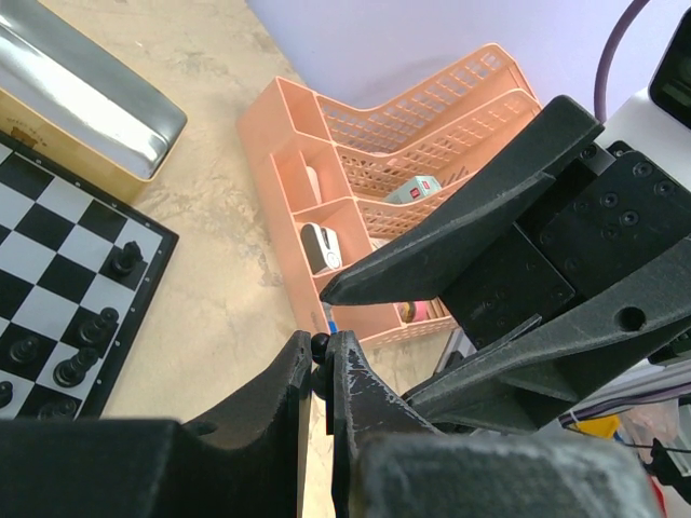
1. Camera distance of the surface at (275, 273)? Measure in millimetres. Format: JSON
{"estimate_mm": 528}
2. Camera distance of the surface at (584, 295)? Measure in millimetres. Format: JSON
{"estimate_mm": 176}
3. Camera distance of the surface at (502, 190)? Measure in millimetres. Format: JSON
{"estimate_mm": 173}
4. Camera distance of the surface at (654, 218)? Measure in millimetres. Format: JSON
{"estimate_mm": 163}
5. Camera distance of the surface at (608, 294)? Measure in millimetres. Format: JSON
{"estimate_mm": 148}
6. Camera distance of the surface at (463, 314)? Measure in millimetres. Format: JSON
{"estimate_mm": 210}
